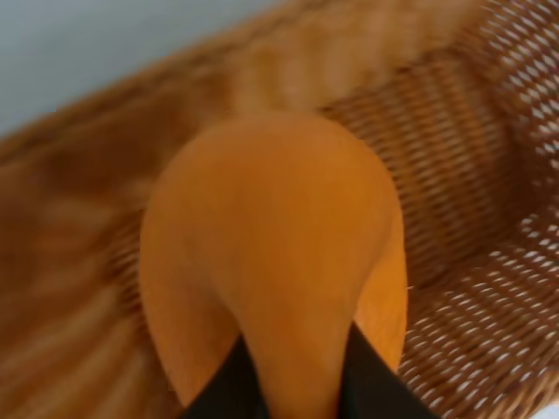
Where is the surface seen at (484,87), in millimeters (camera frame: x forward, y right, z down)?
(285, 107, -67)

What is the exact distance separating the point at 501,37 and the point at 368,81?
0.071m

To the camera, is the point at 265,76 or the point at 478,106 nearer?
the point at 265,76

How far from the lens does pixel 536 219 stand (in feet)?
0.962

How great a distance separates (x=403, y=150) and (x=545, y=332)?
0.111 m

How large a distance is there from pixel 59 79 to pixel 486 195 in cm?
23.0

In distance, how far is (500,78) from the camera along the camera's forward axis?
0.927 feet

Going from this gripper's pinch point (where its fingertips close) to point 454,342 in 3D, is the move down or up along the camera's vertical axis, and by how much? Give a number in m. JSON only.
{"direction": "down", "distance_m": 0.033}

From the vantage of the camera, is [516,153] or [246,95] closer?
[246,95]

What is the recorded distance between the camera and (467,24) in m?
0.276

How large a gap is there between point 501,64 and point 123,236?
0.215 meters

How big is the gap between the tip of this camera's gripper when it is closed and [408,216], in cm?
17.8

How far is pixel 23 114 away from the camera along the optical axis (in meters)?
0.265

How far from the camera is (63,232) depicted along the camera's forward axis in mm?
244

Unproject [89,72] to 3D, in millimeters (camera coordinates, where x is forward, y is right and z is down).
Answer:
(266, -97, -70)

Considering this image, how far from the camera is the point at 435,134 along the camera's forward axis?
0.285 m

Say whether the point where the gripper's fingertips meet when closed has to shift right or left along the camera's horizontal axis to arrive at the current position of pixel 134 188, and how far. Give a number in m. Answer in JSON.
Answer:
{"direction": "left", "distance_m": 0.075}

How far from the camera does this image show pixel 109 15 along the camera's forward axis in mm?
265

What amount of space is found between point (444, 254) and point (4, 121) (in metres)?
0.237

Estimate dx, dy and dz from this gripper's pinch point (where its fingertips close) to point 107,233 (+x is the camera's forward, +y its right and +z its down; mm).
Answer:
(141, -91, -20)

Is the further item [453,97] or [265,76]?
[453,97]

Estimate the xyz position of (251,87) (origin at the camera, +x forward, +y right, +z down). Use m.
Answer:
(0.237, -0.014, -0.056)

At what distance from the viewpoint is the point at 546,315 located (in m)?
0.250

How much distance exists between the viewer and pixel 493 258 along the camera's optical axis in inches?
11.40

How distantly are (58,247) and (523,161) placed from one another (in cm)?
24.2
